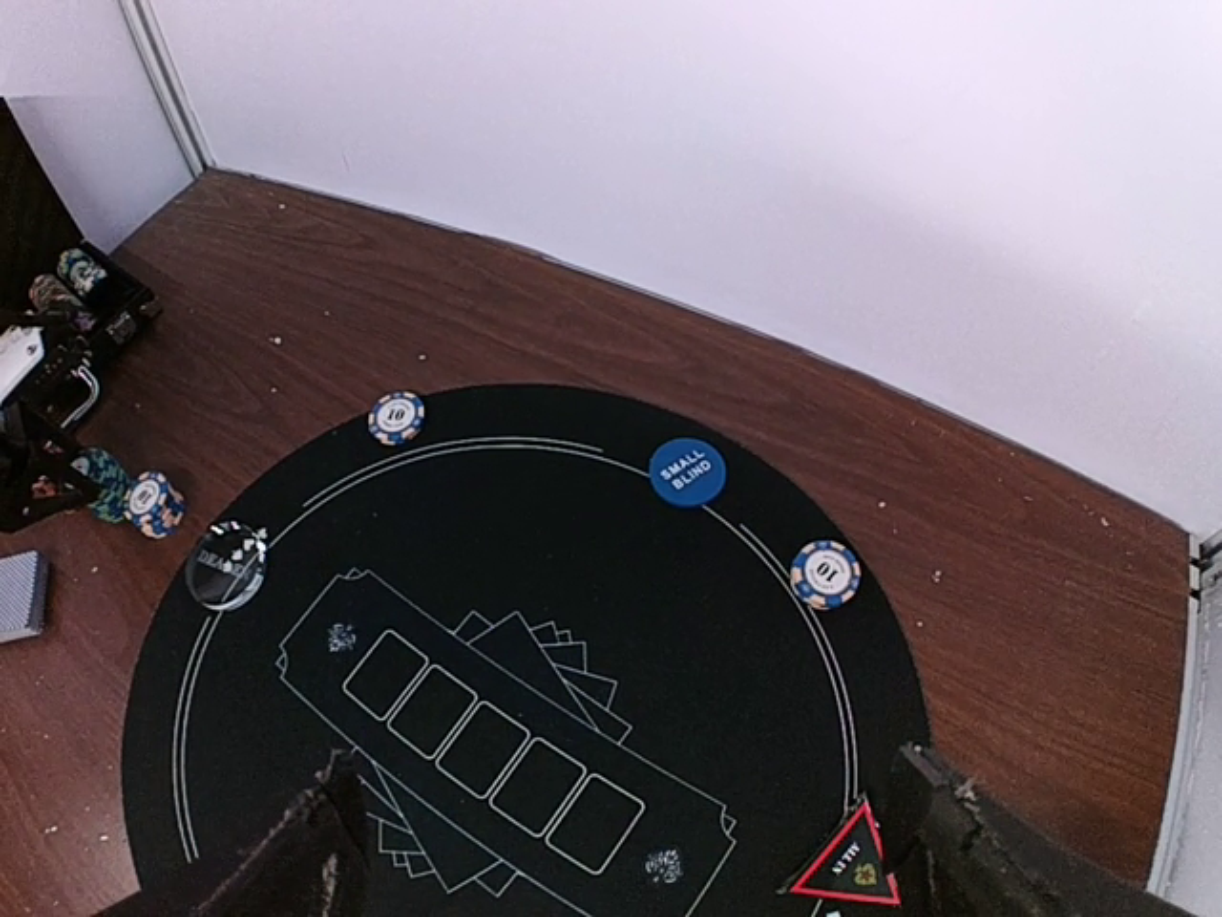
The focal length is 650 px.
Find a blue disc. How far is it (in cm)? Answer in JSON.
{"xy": [684, 467], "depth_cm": 40.7}
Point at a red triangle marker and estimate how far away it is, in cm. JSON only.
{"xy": [846, 870], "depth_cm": 26.6}
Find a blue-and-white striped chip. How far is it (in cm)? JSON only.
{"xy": [825, 572], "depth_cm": 35.4}
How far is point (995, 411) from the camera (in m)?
0.420
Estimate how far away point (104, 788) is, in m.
0.281
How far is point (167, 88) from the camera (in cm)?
57.2
